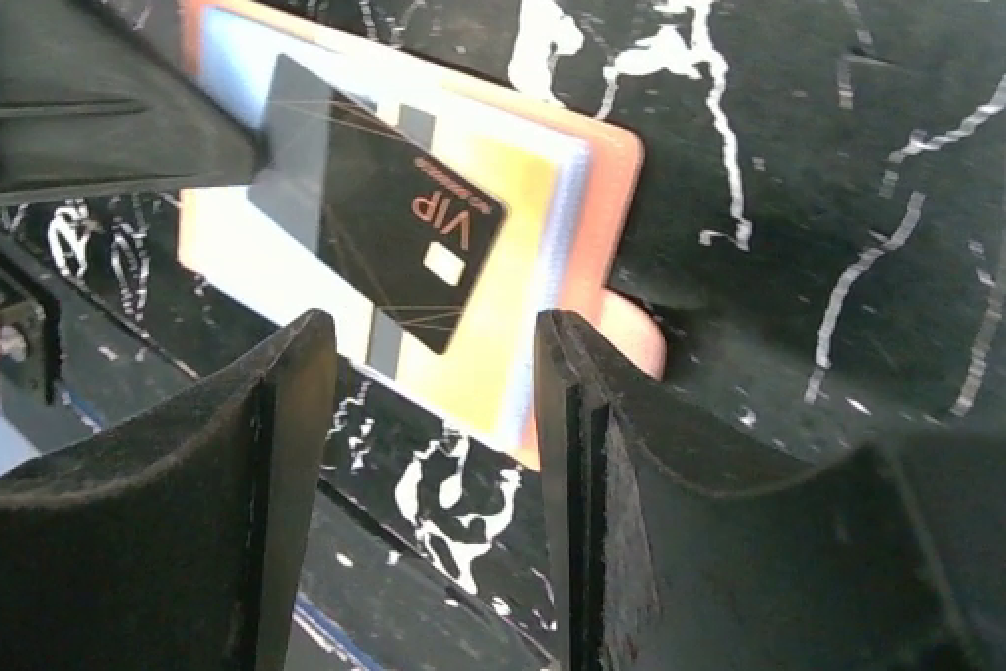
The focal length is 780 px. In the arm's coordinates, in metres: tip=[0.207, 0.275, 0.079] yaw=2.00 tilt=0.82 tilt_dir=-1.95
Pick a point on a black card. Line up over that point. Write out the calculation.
Black card: at (383, 211)
Where the gripper would land: (570, 246)
Gap right in the picture ≈ -0.056 m
Gap up in the picture ≈ -0.001 m
Picture right, in the arm's axes = (cos(yaw), sin(yaw)) = (cos(2.00), sin(2.00)) = (-0.416, 0.909)
Picture up, in the arm's axes = (-sin(yaw), cos(yaw)) = (-0.909, -0.416)
Move = gap right · picture right + gap up · picture up = -0.056 · (-0.416, 0.909) + (-0.001) · (-0.909, -0.416) = (0.024, -0.050) m
Target = tip + move = (0.207, 0.275) + (0.024, -0.050) = (0.231, 0.225) m
Length of the move = √(0.024² + (-0.050)²) = 0.055 m
Lined up before the move (within 0.02 m)? 0.055 ≥ 0.02, so no
